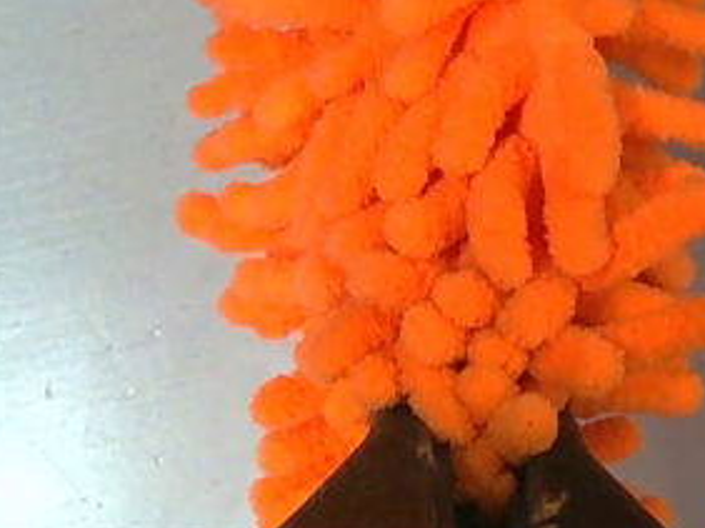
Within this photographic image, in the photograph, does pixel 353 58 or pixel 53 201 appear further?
pixel 53 201

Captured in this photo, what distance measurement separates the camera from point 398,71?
117mm

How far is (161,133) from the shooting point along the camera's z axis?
0.836 feet

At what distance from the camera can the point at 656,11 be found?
0.413 feet

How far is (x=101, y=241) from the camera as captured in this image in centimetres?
25.2

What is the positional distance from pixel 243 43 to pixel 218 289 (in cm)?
11.6

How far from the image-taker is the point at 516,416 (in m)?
0.105

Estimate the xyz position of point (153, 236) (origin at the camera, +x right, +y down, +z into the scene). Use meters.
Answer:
(-0.048, -0.007, 0.252)

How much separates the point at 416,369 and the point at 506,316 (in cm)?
1.2

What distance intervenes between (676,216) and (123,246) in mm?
166

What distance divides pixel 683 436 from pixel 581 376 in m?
0.152

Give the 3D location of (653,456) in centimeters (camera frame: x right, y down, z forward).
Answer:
(7.7, 4.9, 24.6)

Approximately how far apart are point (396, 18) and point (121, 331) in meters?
0.155

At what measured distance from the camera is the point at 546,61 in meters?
0.111

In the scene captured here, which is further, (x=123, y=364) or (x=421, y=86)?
(x=123, y=364)

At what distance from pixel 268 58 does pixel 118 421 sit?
5.31 inches

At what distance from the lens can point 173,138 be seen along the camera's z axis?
255 millimetres

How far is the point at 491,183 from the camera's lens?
11.1 centimetres

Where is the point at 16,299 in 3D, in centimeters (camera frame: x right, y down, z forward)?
(-7.9, 0.8, 25.1)

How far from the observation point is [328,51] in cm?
12.9

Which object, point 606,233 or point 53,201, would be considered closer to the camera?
point 606,233
